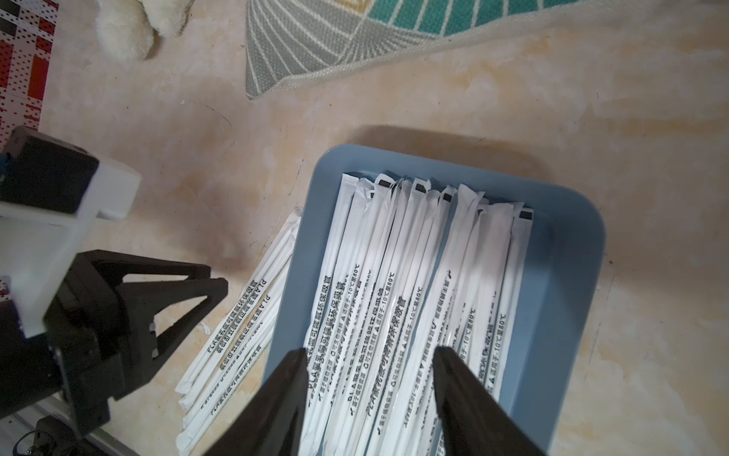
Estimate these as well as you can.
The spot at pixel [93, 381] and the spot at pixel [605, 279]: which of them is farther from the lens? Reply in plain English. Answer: The spot at pixel [605, 279].
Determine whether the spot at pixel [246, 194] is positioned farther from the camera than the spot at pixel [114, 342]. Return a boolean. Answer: true
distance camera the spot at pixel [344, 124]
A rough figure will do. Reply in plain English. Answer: 24 cm.
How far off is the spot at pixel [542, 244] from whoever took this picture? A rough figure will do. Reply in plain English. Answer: Somewhere near 18 cm.
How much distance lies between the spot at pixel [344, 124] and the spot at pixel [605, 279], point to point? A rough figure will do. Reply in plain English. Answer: They're about 23 cm apart.
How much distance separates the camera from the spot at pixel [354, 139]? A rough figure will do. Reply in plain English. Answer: About 24 cm.
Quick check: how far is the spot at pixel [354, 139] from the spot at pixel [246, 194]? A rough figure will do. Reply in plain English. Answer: roughly 13 cm
